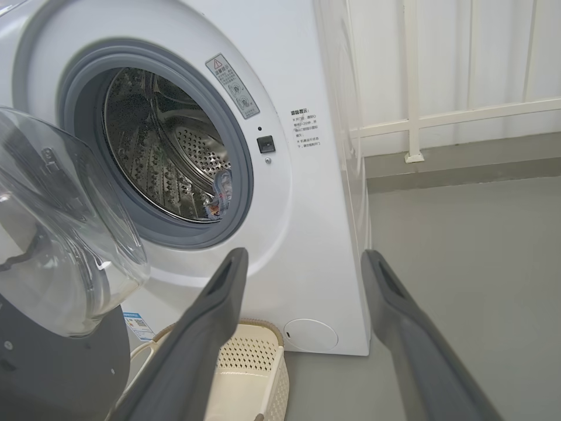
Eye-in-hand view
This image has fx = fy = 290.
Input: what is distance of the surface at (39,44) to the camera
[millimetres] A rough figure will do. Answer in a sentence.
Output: The surface at (39,44) sits 384 millimetres from the camera.
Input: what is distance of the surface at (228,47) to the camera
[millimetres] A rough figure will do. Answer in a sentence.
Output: The surface at (228,47) sits 327 millimetres from the camera.
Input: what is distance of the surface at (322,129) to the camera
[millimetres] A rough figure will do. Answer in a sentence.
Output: The surface at (322,129) sits 331 millimetres from the camera.
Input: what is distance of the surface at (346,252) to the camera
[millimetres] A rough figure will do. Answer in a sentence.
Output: The surface at (346,252) sits 409 millimetres from the camera.
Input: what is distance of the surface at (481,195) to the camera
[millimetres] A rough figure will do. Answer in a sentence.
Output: The surface at (481,195) sits 909 millimetres from the camera.
